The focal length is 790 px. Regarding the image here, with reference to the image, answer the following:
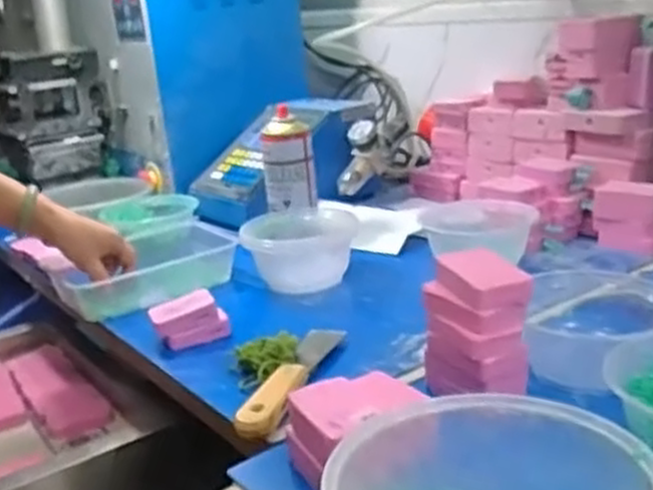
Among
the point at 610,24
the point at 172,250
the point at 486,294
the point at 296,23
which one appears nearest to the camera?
the point at 486,294

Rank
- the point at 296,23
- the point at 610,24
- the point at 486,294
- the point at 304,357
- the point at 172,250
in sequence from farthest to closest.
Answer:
1. the point at 296,23
2. the point at 172,250
3. the point at 610,24
4. the point at 304,357
5. the point at 486,294

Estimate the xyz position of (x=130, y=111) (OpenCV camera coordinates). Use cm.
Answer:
(-31.9, -21.7, 127.8)

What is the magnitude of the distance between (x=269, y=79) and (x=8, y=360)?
58.3 cm

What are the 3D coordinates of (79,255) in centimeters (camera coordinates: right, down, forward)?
(-28.1, 1.1, 89.1)

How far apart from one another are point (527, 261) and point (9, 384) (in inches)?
25.86

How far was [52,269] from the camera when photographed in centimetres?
95.8

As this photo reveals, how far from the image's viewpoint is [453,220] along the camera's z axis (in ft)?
3.215

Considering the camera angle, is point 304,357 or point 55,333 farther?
point 55,333

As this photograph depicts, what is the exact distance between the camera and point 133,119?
1.279 m

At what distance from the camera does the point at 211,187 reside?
1.173 m

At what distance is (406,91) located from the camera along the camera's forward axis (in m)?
1.322

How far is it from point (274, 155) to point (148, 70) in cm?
30.7

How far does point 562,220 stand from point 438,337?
410mm

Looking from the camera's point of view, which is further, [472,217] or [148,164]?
[148,164]

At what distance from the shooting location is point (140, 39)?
3.893 ft

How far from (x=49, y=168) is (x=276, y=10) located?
17.47 inches

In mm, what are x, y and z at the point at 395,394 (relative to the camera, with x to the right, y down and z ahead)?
(49, 105, 557)

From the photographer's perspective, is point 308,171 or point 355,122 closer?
point 308,171

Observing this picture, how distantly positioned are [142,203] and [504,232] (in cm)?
50.5

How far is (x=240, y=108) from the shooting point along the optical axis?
1254mm

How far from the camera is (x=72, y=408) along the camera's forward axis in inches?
36.17

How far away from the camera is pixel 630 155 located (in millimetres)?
934
